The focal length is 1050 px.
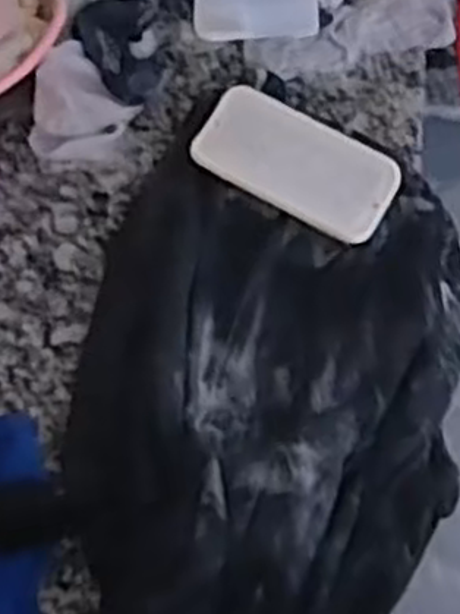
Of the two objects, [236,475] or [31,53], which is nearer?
[236,475]

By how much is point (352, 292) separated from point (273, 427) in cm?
10.8

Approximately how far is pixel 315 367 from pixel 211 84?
248 millimetres

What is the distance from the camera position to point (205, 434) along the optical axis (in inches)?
26.63

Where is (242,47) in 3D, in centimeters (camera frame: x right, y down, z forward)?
(0.9, -20.8, 82.9)

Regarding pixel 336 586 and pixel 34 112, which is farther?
pixel 34 112

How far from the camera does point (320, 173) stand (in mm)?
719

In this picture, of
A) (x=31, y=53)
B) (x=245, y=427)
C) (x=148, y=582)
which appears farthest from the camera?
(x=31, y=53)

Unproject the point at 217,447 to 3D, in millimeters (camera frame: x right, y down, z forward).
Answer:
(-7, 86, 675)

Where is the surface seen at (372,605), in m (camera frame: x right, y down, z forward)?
(0.084, 0.171, 0.635)

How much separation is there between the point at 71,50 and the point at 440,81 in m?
0.346

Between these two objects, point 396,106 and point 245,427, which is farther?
point 396,106

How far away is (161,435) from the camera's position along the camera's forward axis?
2.171 ft

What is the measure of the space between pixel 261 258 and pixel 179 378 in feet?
0.350

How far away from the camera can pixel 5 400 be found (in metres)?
0.711

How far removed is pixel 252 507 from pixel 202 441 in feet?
0.172

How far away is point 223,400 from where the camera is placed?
0.688m

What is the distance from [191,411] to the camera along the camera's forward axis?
0.678 m

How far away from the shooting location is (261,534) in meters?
0.640

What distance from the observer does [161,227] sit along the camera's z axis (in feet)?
2.425

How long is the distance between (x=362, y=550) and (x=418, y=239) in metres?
0.212

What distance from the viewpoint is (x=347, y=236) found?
0.712 meters

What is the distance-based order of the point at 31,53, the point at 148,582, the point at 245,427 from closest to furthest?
the point at 148,582
the point at 245,427
the point at 31,53
